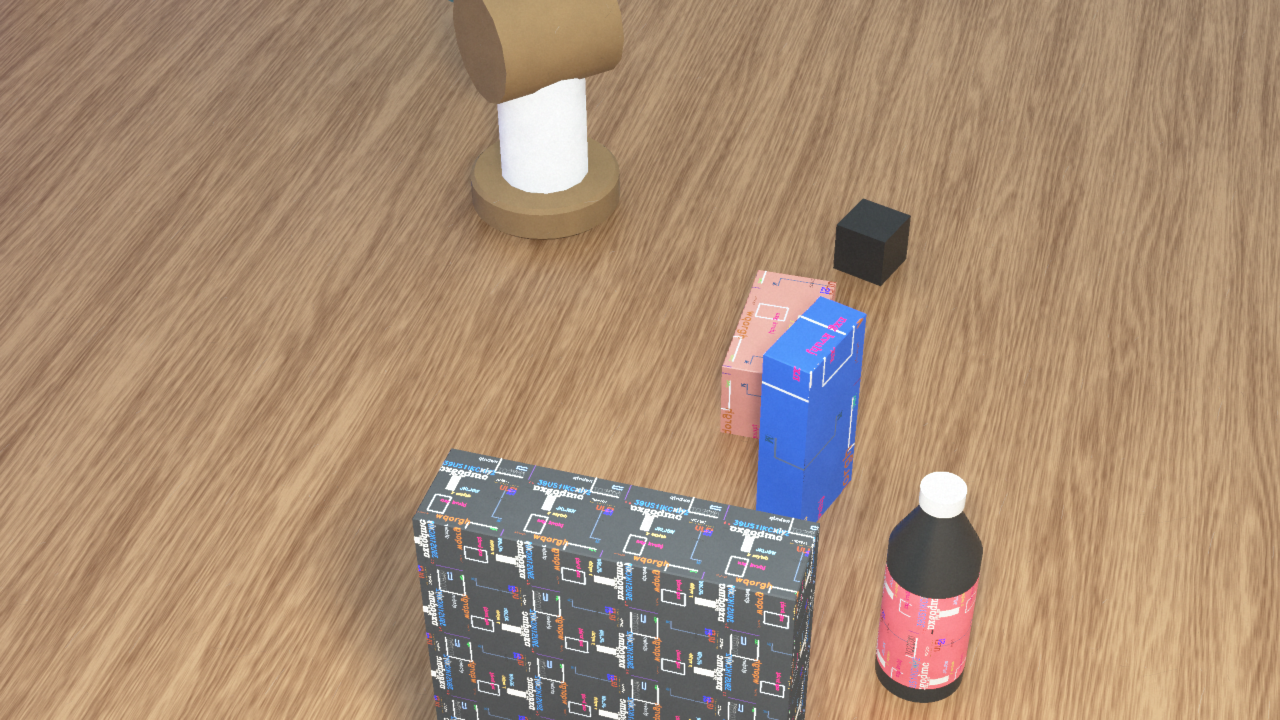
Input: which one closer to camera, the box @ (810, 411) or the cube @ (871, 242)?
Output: box
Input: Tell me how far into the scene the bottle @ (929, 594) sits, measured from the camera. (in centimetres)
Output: 121
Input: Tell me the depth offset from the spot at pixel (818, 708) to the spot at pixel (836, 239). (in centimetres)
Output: 37
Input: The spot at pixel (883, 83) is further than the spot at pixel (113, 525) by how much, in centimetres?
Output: 49
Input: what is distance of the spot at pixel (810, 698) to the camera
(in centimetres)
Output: 128
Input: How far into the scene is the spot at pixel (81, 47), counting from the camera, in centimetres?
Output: 198
